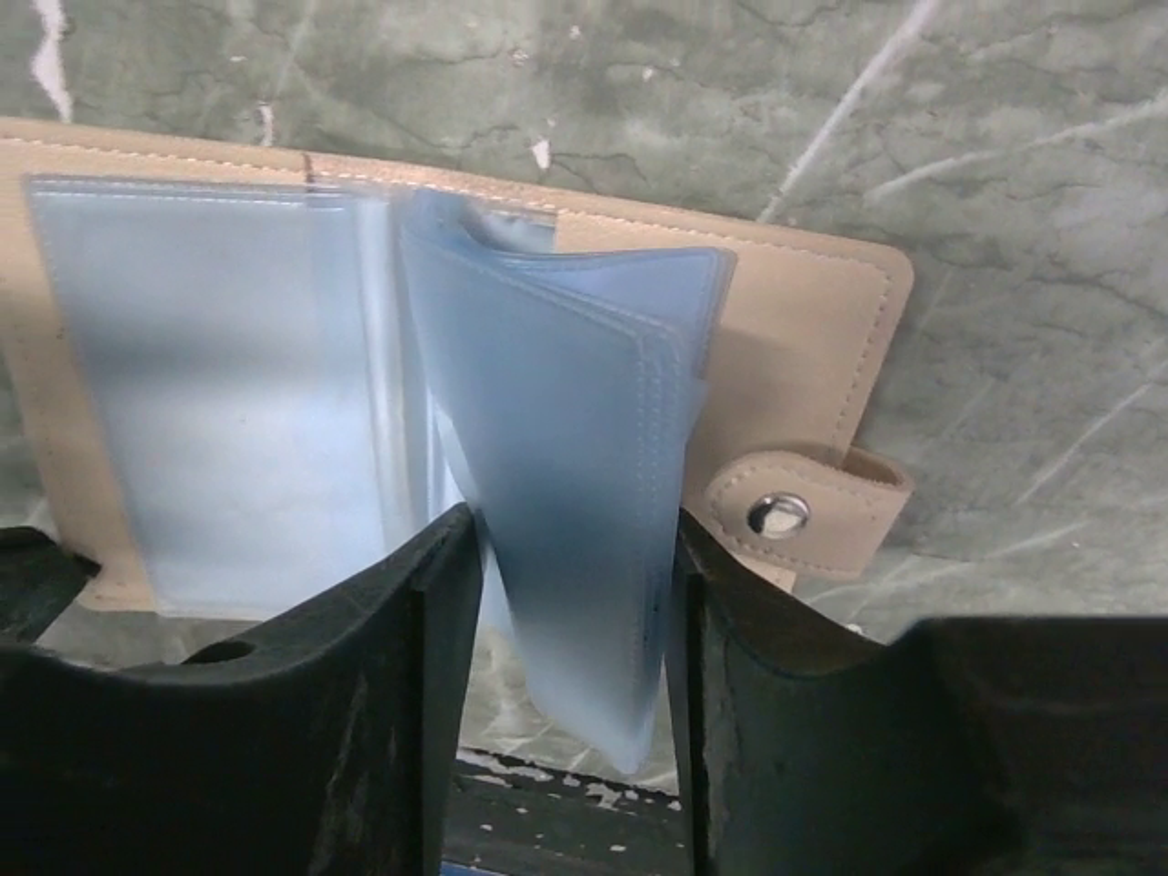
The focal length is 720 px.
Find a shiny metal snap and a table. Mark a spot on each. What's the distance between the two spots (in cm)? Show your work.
Shiny metal snap: pixel (785, 513), depth ≈ 14.8 cm
Table: pixel (1022, 219), depth ≈ 11.6 cm
Difference in the image plane ≈ 6.0 cm
Depth difference = 14.8 − 11.6 = 3.2 cm
Straight-line distance = √(difference in the image plane² + depth difference²) = √(6.0² + 3.2²) = 6.8 cm
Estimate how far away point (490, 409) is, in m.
0.12
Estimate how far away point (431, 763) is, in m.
0.11
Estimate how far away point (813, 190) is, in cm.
11.7
